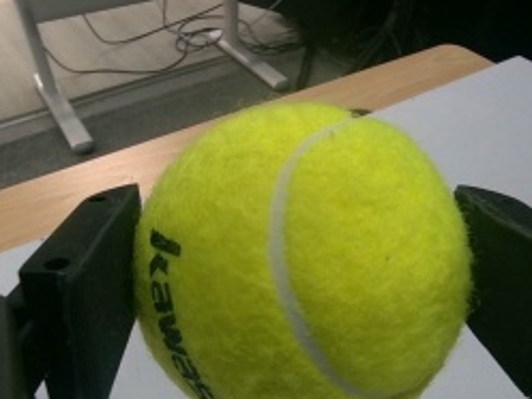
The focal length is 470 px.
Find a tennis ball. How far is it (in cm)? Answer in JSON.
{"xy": [301, 256], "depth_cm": 7.6}
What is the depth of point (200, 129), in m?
0.485
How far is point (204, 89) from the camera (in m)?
1.769
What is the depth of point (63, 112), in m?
1.541
